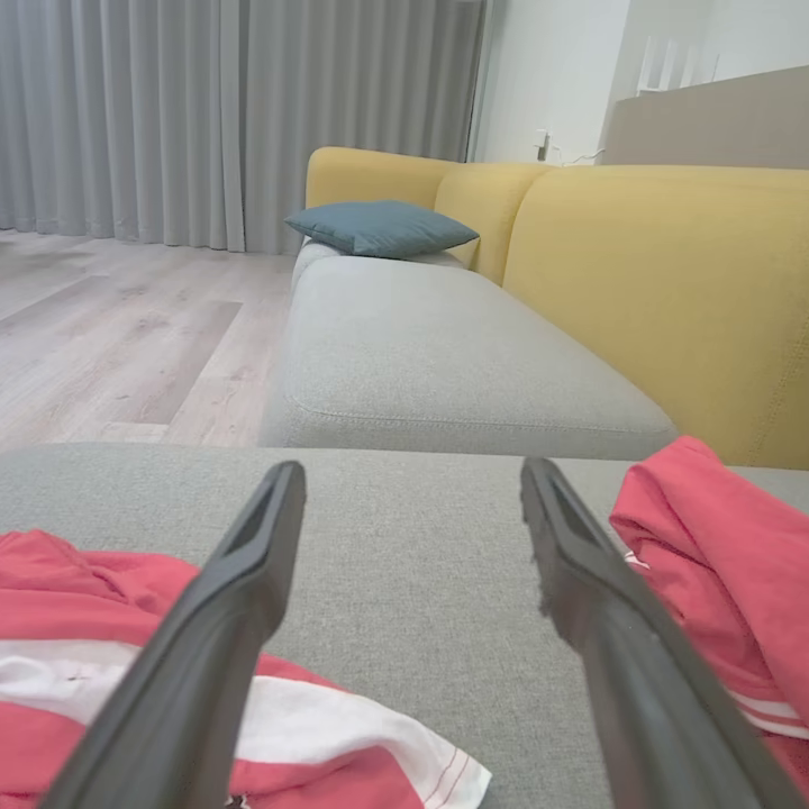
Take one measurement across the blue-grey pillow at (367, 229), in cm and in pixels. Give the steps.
True span ≈ 58.6 cm
Endpoints: (294, 229), (471, 229)
Span in pixels = 471 - 294 = 177 px
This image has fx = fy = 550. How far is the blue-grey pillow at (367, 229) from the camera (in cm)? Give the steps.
Distance = focal length * true span / span in pixels = 550 * 58.6 / 177 = 182.1 cm
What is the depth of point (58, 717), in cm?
19.2
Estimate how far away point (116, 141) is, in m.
3.21
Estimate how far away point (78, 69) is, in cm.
304.4
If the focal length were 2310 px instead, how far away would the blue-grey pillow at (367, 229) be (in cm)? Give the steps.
Distance = focal length * true span / span in pixels = 2310 * 58.6 / 177 = 764.8 cm
